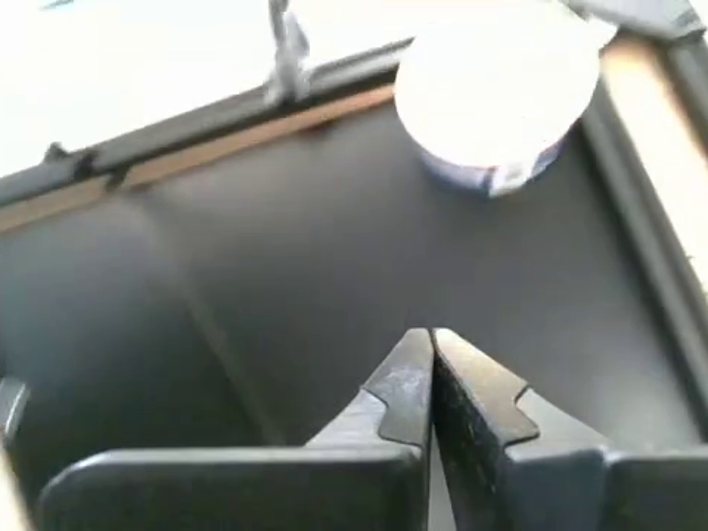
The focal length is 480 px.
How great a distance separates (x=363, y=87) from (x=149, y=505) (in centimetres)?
26.7

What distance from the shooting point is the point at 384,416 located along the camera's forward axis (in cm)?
6.5

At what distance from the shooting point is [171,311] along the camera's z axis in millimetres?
274

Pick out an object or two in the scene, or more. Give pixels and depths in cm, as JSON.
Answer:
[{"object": "white-lidded can", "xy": [494, 89], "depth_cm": 21.8}]

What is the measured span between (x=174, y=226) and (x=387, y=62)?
155 millimetres

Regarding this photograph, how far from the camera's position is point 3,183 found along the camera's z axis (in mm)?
316

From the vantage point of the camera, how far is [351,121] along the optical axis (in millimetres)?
279

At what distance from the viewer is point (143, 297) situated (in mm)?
280

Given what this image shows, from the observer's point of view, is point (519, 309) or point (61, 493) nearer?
point (61, 493)

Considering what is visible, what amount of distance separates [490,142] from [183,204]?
18.0cm

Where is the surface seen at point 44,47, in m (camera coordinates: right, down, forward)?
(-0.219, -0.155, 0.353)

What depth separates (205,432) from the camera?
251 millimetres

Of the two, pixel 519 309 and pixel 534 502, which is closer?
pixel 534 502

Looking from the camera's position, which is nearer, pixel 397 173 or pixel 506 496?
pixel 506 496

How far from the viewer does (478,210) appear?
249 mm

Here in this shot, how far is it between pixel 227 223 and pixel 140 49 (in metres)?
0.151

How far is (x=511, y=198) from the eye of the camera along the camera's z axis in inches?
9.70

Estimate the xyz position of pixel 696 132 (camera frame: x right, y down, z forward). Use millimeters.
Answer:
(174, -68, 227)
